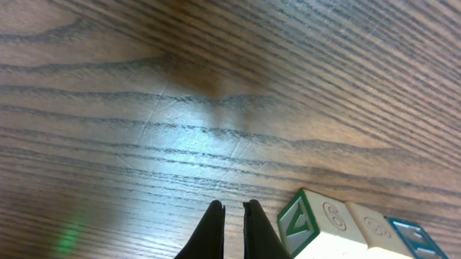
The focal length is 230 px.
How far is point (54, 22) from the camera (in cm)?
8.6
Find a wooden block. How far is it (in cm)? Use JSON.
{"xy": [320, 234], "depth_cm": 10.7}
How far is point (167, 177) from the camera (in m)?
0.125
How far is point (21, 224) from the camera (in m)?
0.141
